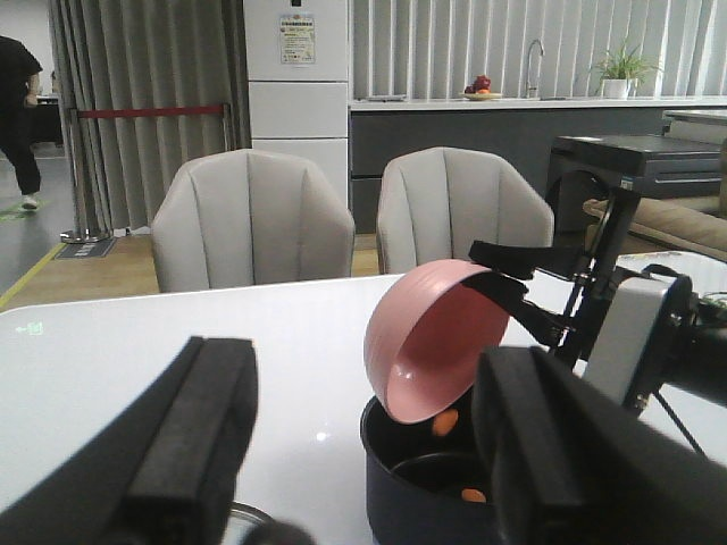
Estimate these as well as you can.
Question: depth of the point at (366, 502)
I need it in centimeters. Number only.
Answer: 45.0

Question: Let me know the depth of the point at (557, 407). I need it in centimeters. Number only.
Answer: 8.6

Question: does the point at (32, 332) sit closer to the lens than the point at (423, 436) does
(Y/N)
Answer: N

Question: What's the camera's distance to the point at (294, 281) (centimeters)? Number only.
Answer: 140.9

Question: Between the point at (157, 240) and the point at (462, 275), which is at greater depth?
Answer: point at (157, 240)

